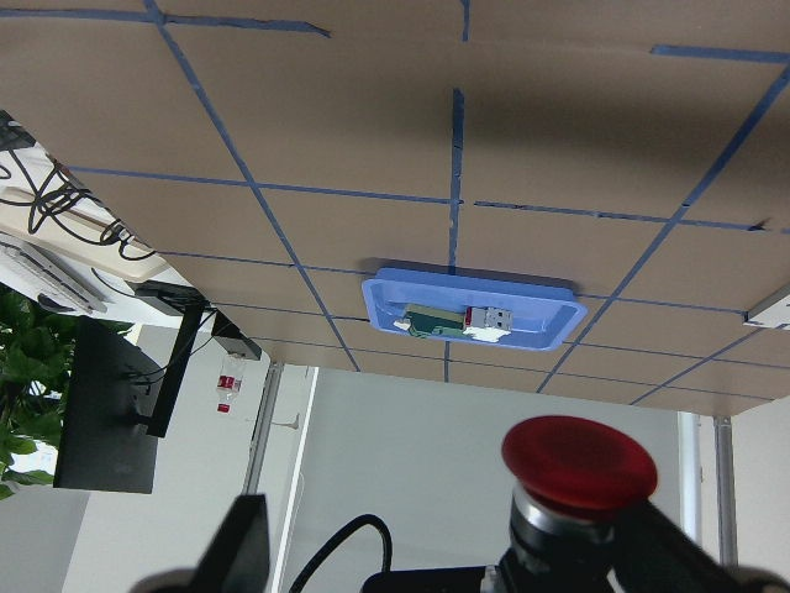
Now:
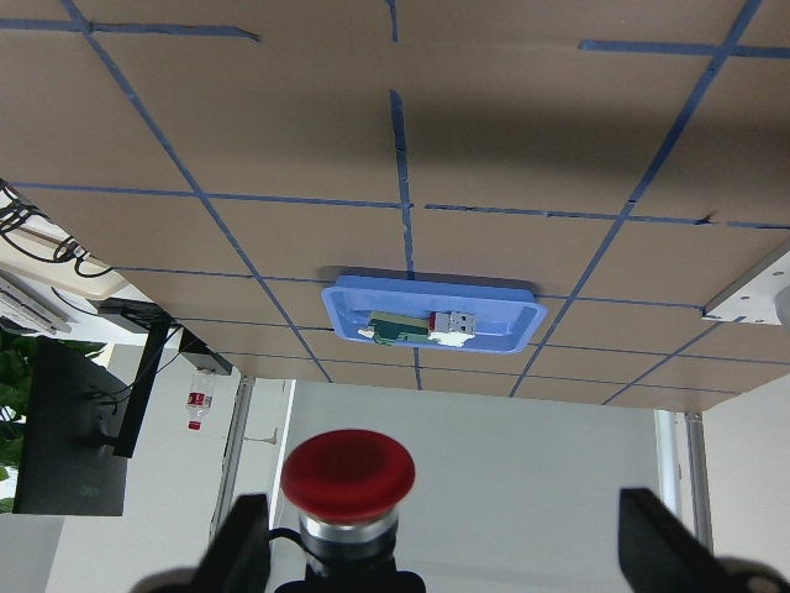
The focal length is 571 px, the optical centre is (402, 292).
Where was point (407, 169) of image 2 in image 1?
[461, 166]
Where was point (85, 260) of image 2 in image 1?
[129, 243]
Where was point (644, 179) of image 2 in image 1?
[702, 183]
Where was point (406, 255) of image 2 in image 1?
[450, 250]
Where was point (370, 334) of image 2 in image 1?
[406, 326]
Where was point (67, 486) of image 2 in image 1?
[103, 462]
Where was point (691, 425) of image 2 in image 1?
[720, 429]
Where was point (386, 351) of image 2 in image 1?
[419, 343]
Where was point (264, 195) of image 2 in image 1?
[315, 187]
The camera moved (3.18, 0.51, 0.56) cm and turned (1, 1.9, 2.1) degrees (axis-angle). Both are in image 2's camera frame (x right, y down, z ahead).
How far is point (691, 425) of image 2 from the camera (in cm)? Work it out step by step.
Same point in image 1: (720, 429)
Lens distortion: small
Without the rotation = (720, 429) rotated by (-1, -1.9, -2.1) degrees = (702, 426)
Parallax in x = 702 - 691 = 11 px
Pixels from centre = 702 - 402 = 300 px
Depth = (focal length * move right - pixels from centre * move ahead) / parallax = (571 * 3.18 - 300 * 0.56) / 11 = (1815.78 - 168) / 11 = 1647.78 / 11 = 149.8 cm
